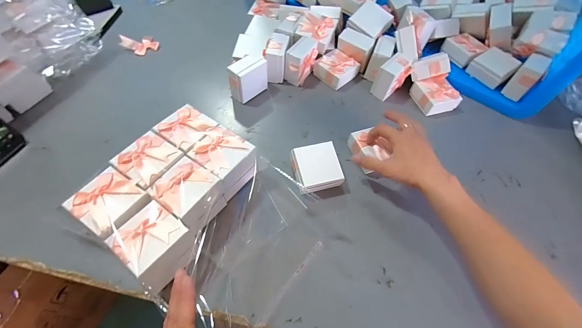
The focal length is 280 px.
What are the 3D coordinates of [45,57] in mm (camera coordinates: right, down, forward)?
(-472, -205, 540)

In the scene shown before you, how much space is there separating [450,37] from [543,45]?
16.9 cm

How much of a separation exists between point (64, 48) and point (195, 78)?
0.840 ft

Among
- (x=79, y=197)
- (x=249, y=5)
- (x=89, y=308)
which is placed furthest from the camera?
(x=89, y=308)

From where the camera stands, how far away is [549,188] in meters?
0.510

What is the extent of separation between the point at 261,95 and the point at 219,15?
28.0cm

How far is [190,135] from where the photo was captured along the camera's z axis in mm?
411

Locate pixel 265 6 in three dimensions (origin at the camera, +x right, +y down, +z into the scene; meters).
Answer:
(-0.060, -0.379, 0.677)

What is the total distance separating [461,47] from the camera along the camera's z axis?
621 millimetres

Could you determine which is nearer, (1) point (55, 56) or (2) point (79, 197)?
(2) point (79, 197)

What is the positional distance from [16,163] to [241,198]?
0.364m

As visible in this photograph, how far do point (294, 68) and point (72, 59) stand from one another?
0.456 metres

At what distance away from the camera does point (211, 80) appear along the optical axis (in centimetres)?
59.2

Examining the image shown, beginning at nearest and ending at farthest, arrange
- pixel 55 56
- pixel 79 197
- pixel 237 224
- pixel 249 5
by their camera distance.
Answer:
pixel 79 197, pixel 237 224, pixel 55 56, pixel 249 5

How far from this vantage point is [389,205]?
0.464 m

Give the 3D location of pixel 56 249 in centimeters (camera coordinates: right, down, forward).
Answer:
(-34.7, 12.5, 41.5)

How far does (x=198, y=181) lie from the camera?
0.368m

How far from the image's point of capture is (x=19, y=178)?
1.416 ft

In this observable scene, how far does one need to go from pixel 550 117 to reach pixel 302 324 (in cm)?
68.7

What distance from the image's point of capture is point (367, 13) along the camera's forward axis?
0.600m

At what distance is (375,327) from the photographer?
372 millimetres

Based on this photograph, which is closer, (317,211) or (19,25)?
(317,211)

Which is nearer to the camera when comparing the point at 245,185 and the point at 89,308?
the point at 245,185
